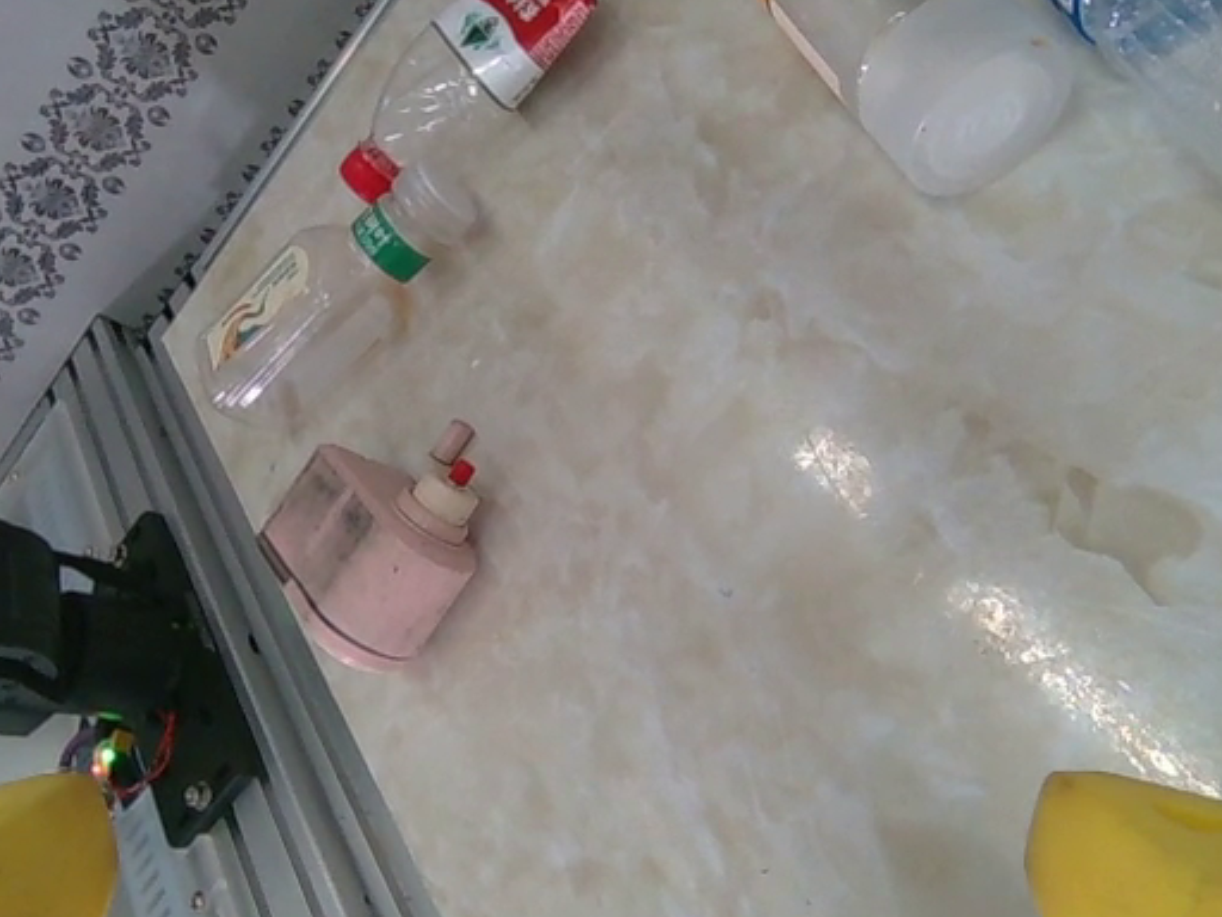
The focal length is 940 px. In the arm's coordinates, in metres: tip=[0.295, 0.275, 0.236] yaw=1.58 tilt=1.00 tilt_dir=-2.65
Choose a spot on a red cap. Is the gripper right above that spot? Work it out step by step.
Red cap: pixel (366, 170)
Going straight down, the gripper lands at: (1036, 836)
Offset right in the picture ≈ -0.252 m
Offset up in the picture ≈ 0.321 m
Picture right, in the arm's axes = (cos(yaw), sin(yaw)) = (cos(1.58), sin(1.58)) = (-0.009, 1.000)
Picture up, in the arm's axes = (-sin(yaw), cos(yaw)) = (-1.000, -0.009)
Move = offset right * picture right + offset up * picture up = -0.252 * (-0.009, 1.000) + 0.321 * (-1.000, -0.009) = (-0.319, -0.255) m
Goal = tip + move = (0.295, 0.275) + (-0.319, -0.255) = (-0.024, 0.020) m
Length of the move = sqrt((-0.319)^2 + (-0.255)^2) = 0.408 m
Lined up (within 0.02 m)? 0.408 >= 0.02, so no
